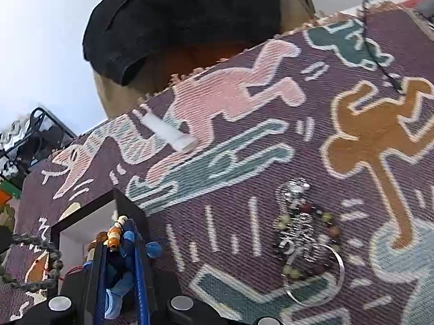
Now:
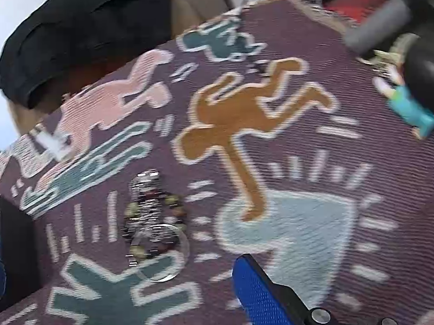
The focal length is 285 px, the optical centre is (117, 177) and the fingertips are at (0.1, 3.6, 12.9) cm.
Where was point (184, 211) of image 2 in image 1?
[339, 231]
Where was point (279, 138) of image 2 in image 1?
[420, 164]
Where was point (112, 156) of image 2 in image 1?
[246, 154]
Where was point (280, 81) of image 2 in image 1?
[415, 102]
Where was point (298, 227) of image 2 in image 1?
out of view
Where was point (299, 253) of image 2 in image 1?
out of view
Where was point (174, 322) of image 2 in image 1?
out of view
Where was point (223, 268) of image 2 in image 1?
[374, 296]
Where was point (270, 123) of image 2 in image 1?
[412, 147]
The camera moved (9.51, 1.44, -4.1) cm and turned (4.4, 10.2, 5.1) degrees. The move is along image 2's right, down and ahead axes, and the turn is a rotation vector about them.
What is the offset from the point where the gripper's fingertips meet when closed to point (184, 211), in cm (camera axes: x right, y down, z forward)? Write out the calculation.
In image 1: (339, 231)
Lens distortion: too large to triangulate
Depth by eye ≈ 24.9 cm
Right of the camera ≈ 6.0 cm
Down from the camera ≈ 3.1 cm
From the fingertips = (right, down, depth) − fingertips = (6.0, 3.1, 24.9) − (0.1, 3.6, 12.9) = (5.9, -0.5, 12.0) cm
Would the fingertips close on that exact spot? no
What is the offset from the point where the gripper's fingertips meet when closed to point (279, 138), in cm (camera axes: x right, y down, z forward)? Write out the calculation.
In image 1: (420, 164)
Lens distortion: too large to triangulate
Depth by eye ≈ 23.2 cm
Right of the camera ≈ 15.1 cm
Down from the camera ≈ -3.7 cm
From the fingertips = (right, down, depth) − fingertips = (15.1, -3.7, 23.2) − (0.1, 3.6, 12.9) = (15.0, -7.3, 10.3) cm
Would the fingertips close on that exact spot? no
